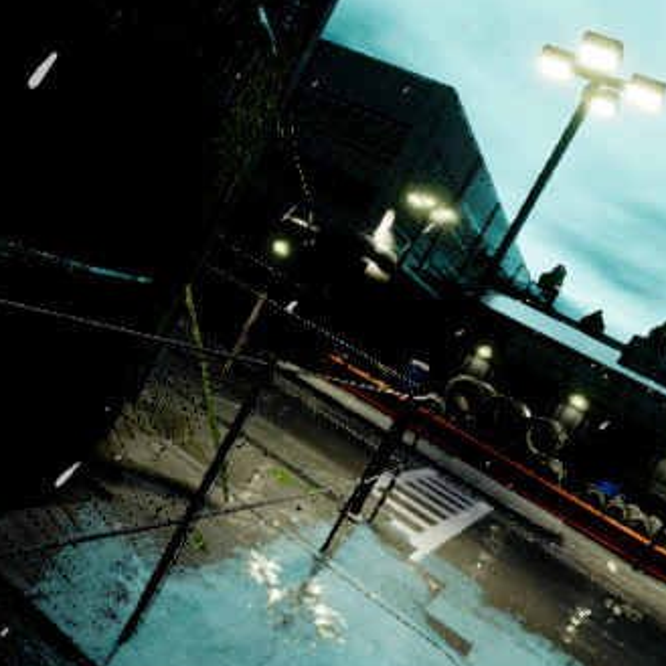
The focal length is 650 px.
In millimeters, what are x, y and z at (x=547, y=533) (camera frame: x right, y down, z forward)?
(7912, 7484, 23310)

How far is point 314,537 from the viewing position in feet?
36.7

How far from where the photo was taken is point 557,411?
36.7m

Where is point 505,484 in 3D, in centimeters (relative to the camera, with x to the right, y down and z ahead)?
(772, 694, 2860)

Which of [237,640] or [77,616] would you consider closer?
[77,616]

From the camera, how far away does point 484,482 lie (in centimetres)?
2655

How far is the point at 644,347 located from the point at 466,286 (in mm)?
14889

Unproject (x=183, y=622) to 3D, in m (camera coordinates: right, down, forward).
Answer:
(-1.58, 3.05, 6.51)

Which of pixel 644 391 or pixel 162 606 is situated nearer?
pixel 162 606

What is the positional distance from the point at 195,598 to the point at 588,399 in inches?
1307

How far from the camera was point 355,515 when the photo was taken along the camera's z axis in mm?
13260

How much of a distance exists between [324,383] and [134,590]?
23.8 meters

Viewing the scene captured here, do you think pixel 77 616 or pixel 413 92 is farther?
pixel 413 92

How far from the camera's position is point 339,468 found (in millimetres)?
17346

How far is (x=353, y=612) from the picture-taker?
8.74 meters

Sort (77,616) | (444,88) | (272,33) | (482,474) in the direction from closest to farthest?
(77,616), (272,33), (482,474), (444,88)

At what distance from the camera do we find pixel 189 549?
8.10 m

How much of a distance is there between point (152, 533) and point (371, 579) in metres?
4.25

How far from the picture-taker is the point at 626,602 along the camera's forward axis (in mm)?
19835

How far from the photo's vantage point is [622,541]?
26660 mm

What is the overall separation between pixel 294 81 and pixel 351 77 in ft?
79.2

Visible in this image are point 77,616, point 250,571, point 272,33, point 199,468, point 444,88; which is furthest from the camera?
point 444,88

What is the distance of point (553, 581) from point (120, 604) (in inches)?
575
